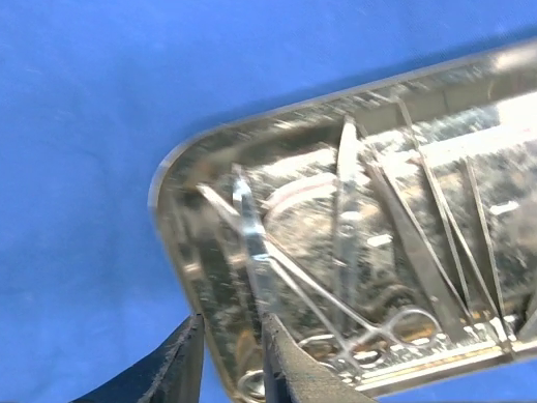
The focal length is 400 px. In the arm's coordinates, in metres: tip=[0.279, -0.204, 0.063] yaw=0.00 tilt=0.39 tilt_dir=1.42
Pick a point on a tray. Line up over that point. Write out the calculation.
Tray: pixel (189, 221)
Spot straight below the gripper: (231, 260)
Offset right in the picture ~ -0.018 m
Offset up in the picture ~ 0.021 m
Picture right, in the arm's axes = (cos(yaw), sin(yaw)) = (cos(0.00), sin(0.00)) = (1.000, 0.000)
Picture up, in the arm's axes = (-sin(yaw), cos(yaw)) = (0.000, 1.000)
Move = offset right * picture right + offset up * picture up = -0.018 * (1.000, 0.000) + 0.021 * (0.000, 1.000) = (-0.018, 0.021) m
Target = tip + move = (0.279, -0.204) + (-0.018, 0.021) = (0.261, -0.183) m
Length of the move = sqrt((-0.018)**2 + 0.021**2) = 0.028 m
Lined up to begin with (within 0.02 m)? 0.028 >= 0.02, so no
